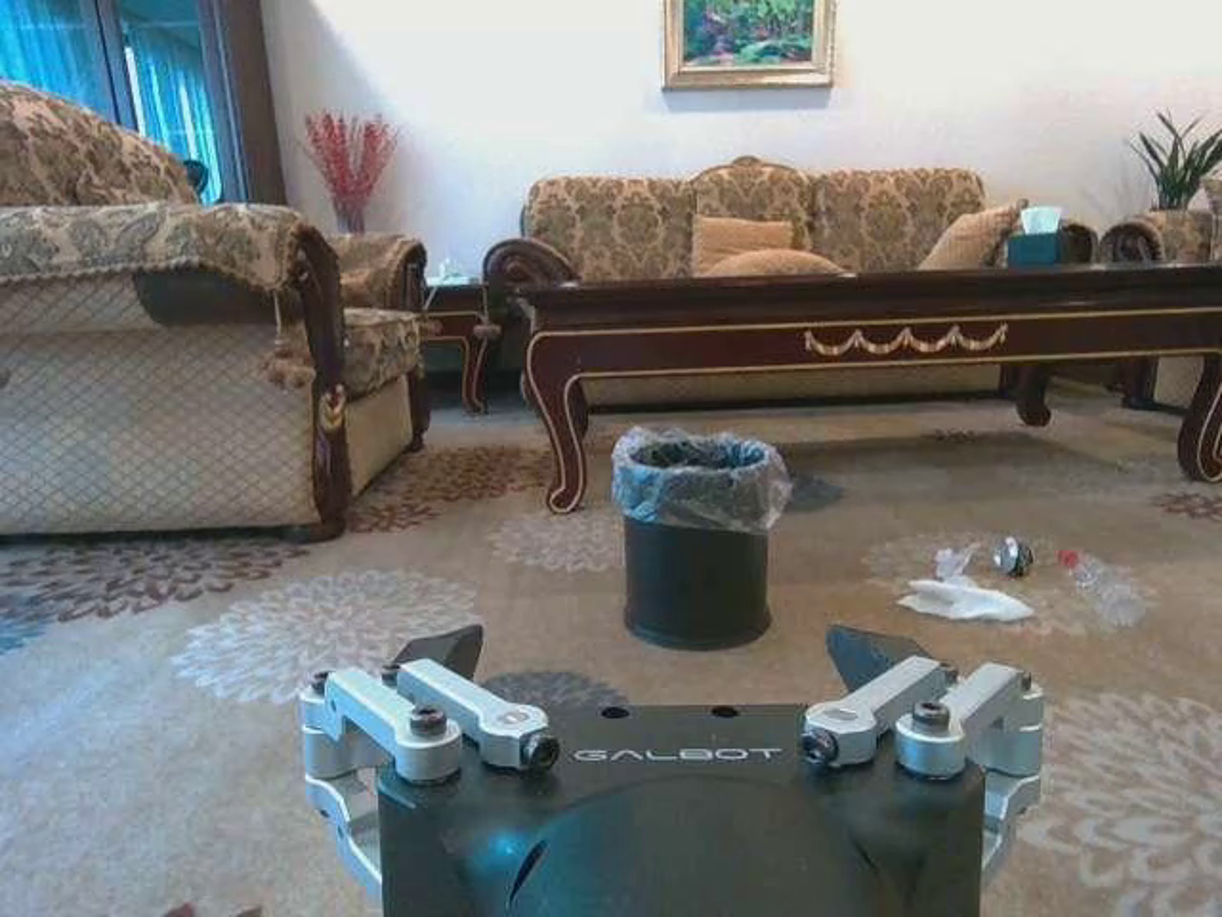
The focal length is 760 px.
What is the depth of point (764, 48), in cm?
346.7
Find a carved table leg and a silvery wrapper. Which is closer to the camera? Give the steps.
Carved table leg: pixel (1194, 444), depth ≈ 176.5 cm
Silvery wrapper: pixel (722, 482), depth ≈ 101.6 cm
Depths: 101.6 < 176.5
Closer to the camera: silvery wrapper
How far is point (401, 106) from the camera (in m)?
3.48
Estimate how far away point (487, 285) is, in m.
2.81
